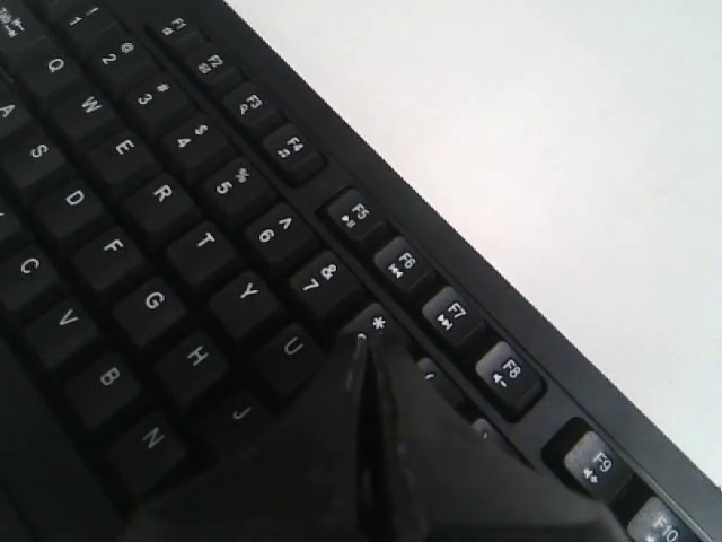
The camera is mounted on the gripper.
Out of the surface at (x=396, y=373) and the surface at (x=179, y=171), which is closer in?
Looks like the surface at (x=396, y=373).
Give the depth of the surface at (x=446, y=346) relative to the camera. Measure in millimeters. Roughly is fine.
Estimated at 139 mm.
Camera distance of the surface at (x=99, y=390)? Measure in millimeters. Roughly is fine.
Maybe 133 mm.
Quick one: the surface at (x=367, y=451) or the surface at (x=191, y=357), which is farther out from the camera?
The surface at (x=191, y=357) is more distant.
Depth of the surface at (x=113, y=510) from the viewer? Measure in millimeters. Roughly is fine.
125 mm, roughly.
